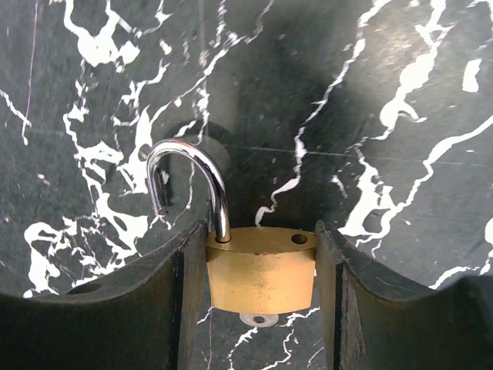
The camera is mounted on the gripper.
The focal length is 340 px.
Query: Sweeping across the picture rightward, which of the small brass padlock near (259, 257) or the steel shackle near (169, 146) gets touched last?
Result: the small brass padlock
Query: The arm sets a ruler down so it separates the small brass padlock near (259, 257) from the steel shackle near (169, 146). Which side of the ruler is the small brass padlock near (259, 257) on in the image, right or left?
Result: right
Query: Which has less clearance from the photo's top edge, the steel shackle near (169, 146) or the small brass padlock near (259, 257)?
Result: the steel shackle
